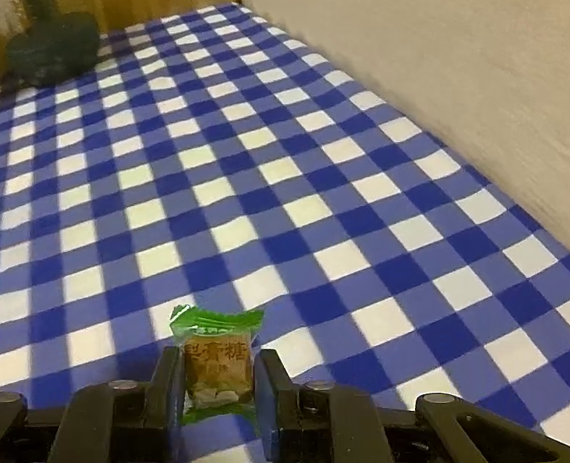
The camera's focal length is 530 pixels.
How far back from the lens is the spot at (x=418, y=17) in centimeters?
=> about 39.8 cm
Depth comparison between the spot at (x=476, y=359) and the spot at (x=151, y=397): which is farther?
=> the spot at (x=476, y=359)
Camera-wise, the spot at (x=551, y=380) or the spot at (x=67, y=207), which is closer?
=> the spot at (x=551, y=380)
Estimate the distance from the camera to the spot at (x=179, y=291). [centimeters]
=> about 33.5 cm
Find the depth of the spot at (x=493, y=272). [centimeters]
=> about 31.8 cm
